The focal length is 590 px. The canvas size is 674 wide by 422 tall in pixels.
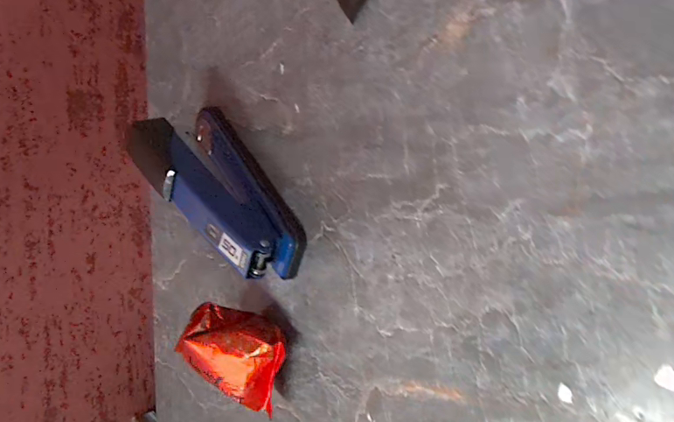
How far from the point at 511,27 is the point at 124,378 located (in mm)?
589

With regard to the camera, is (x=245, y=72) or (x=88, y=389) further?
(x=88, y=389)

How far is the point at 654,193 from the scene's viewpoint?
0.195m

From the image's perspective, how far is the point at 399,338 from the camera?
0.325 m

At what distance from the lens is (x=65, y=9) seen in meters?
0.609

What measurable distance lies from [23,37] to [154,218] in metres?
0.185

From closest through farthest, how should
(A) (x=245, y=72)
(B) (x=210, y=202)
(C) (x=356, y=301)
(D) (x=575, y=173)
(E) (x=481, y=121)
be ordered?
1. (D) (x=575, y=173)
2. (E) (x=481, y=121)
3. (C) (x=356, y=301)
4. (B) (x=210, y=202)
5. (A) (x=245, y=72)

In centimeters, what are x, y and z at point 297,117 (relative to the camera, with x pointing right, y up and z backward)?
(-2.0, 5.6, -38.9)

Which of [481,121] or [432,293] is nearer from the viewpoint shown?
[481,121]

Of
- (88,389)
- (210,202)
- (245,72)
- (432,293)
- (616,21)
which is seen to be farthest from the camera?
(88,389)

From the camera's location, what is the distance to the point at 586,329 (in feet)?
0.742

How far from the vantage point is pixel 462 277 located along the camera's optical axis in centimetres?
28.1

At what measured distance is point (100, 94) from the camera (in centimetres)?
63.9

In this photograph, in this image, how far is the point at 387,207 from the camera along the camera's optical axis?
0.323 m

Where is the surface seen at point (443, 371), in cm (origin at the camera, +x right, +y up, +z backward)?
(5.6, -7.5, -29.8)

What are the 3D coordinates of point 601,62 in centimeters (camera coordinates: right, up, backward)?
(10.2, 5.3, -20.7)

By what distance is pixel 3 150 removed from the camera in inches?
23.77

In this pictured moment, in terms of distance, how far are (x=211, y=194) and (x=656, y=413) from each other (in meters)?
0.295

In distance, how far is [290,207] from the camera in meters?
0.405

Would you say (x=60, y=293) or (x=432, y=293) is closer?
(x=432, y=293)

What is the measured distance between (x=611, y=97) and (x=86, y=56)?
1.785ft

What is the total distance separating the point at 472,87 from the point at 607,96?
71mm
